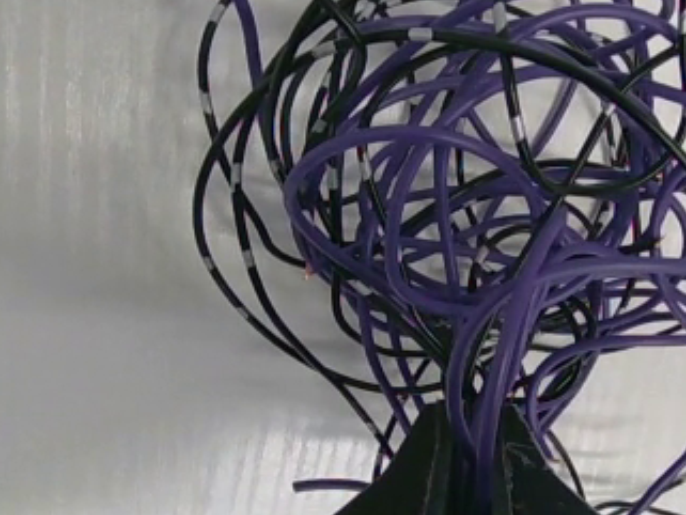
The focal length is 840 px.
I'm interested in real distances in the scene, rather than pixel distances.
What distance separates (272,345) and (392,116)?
52 millimetres

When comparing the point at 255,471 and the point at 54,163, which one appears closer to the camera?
the point at 54,163

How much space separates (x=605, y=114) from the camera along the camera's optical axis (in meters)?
0.16

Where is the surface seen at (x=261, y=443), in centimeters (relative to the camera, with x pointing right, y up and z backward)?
(-1.8, -3.9, -17.5)

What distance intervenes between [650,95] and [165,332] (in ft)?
0.34

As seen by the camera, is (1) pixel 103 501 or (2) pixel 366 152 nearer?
(2) pixel 366 152

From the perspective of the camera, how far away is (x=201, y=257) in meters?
0.17

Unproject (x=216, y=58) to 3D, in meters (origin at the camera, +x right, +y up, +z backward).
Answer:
(-0.023, 0.036, -0.160)

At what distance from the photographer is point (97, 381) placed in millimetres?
164

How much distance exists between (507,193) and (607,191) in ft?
0.06

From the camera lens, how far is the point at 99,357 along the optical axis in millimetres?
163

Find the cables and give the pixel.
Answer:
[520, 210]

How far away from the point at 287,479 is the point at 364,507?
8.6cm

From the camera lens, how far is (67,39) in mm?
153

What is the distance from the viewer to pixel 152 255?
163 millimetres

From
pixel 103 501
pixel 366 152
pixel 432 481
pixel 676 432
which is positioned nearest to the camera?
pixel 432 481

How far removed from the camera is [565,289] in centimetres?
14.6

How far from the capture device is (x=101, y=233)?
16.0 cm
